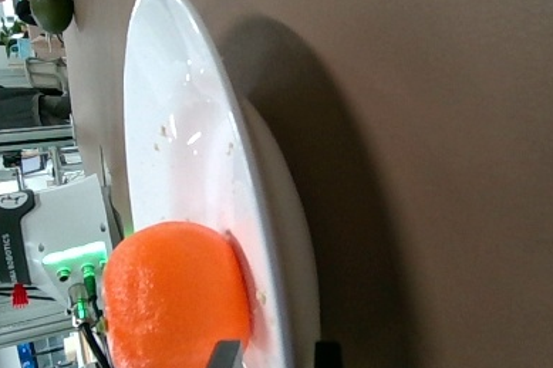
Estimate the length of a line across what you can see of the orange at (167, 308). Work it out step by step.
Actual size ≈ 6.0 cm
Edge pixels: (106, 318), (253, 295)
Apparent size = √((253 - 106)² + (318 - 295)²) = 149 px
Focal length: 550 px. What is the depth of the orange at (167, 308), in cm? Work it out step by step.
Depth = focal length × actual size / apparent size = 550 × 6.0 / 149 = 22.1 cm
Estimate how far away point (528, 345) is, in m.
0.108
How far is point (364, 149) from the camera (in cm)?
15.2
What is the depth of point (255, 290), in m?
0.229
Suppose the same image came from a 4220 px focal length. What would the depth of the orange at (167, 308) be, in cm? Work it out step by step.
Depth = focal length × actual size / apparent size = 4220 × 6.0 / 149 = 169.9 cm
